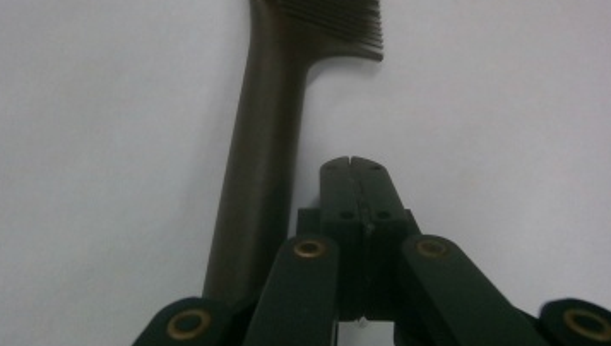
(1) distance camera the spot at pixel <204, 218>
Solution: 10.9 centimetres
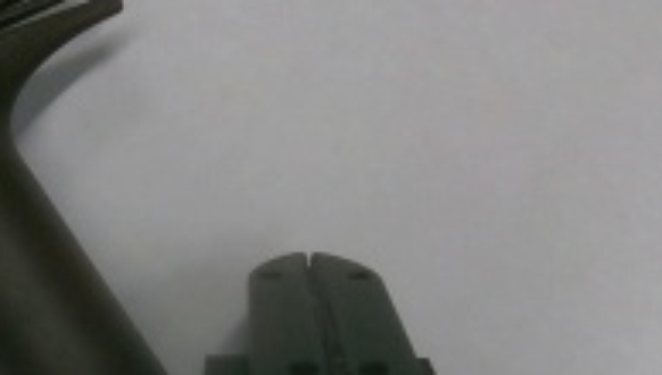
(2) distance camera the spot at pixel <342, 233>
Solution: 12.5 centimetres
